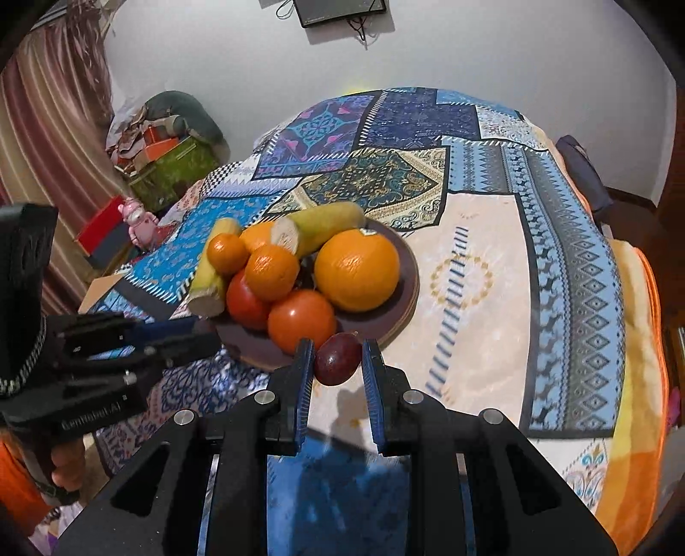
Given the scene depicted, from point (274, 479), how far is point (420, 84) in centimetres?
141.9

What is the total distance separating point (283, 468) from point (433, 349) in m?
0.131

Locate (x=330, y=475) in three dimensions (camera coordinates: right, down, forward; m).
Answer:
(-0.003, 0.118, 0.131)

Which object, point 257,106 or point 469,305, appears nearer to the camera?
point 469,305

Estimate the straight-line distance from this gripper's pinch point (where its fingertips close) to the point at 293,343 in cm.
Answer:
5.1

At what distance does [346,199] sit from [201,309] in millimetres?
234

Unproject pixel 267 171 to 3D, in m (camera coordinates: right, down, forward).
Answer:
(-0.131, -0.219, 0.472)

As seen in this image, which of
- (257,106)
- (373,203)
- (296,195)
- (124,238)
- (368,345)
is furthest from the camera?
(257,106)

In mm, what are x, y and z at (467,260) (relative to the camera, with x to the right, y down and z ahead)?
(114, -20, 207)

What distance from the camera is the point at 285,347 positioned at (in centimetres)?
17.7

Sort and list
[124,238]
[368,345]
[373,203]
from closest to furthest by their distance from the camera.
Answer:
1. [368,345]
2. [373,203]
3. [124,238]

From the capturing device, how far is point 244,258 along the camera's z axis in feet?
0.661

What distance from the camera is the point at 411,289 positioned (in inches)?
8.19

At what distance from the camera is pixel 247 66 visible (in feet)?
3.297

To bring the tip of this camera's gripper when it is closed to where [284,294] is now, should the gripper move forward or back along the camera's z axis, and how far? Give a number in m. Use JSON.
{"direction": "forward", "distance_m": 0.044}

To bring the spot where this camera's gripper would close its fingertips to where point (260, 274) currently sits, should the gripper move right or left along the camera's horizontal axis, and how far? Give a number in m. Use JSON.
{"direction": "left", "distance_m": 0.048}

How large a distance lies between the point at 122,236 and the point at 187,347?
105.0 centimetres

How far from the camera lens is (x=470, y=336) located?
0.169 m

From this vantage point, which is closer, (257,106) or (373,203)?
(373,203)

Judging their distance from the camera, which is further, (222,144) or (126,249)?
(222,144)

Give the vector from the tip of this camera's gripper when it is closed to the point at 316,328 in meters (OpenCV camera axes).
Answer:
(-0.013, -0.007, 0.042)

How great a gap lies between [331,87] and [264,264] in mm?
1324

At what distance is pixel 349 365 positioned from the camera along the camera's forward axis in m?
0.107

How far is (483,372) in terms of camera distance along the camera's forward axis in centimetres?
14.9

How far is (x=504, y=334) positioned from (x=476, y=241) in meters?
0.098

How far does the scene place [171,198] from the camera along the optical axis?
1278mm

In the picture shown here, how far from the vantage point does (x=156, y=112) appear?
43.20 inches
